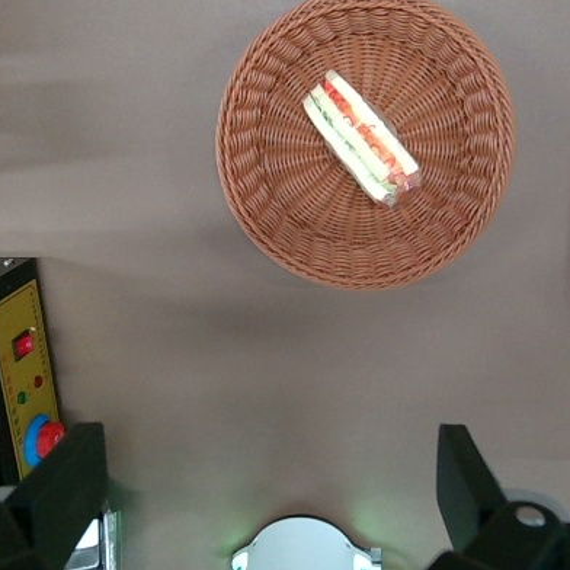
Along a one-metre shelf, which could you line up more of, end to end: the sandwich or the basket at 272,207?
Answer:
the sandwich
Suppose the length of the sandwich minus the length of the basket at 272,207 came out above zero. Must something have gone wrong?
Answer:
yes
